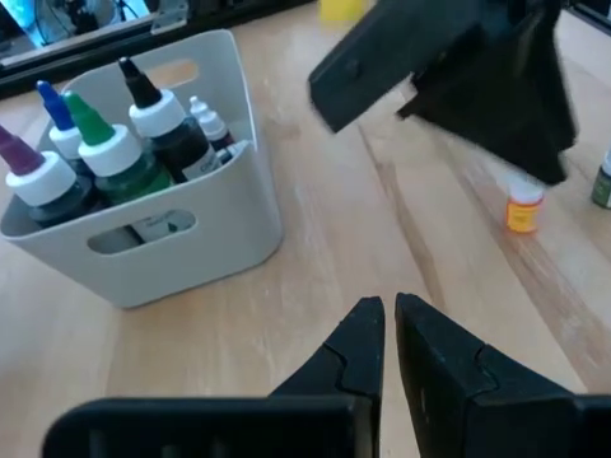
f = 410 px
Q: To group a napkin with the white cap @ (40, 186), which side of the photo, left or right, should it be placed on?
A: left
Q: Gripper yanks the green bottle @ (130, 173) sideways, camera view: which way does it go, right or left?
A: right
